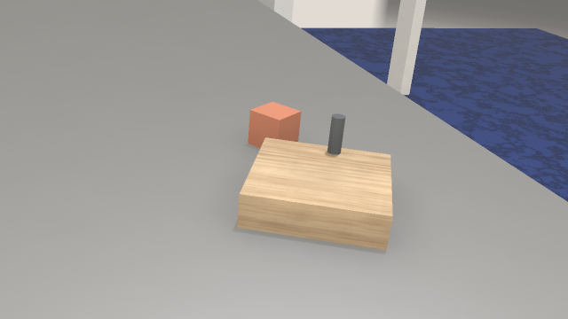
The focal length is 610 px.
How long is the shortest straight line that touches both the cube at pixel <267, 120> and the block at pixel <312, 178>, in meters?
0.03
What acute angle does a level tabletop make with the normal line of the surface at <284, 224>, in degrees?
0
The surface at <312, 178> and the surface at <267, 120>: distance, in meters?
0.11
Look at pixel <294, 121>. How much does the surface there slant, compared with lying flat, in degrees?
90
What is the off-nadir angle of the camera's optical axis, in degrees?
65
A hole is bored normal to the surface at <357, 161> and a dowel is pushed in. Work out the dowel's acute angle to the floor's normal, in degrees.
0
